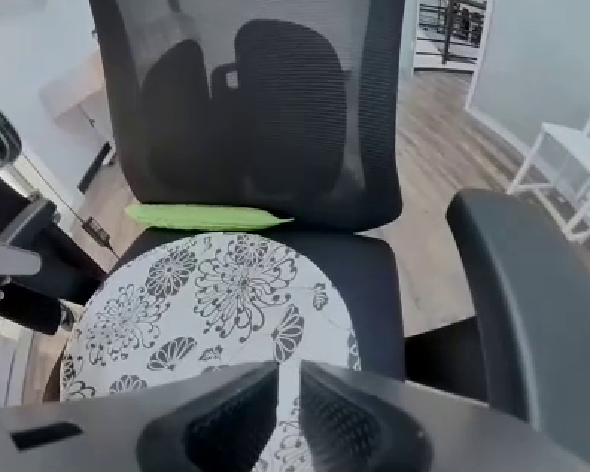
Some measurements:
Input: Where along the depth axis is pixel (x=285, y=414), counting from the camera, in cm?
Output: 18.0
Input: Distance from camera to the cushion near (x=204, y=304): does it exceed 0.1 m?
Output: yep
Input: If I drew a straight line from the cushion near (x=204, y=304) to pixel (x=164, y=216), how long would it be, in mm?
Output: 210
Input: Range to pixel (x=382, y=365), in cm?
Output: 20.9
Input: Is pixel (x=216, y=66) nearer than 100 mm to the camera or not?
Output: nope
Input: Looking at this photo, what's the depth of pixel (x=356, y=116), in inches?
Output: 9.8
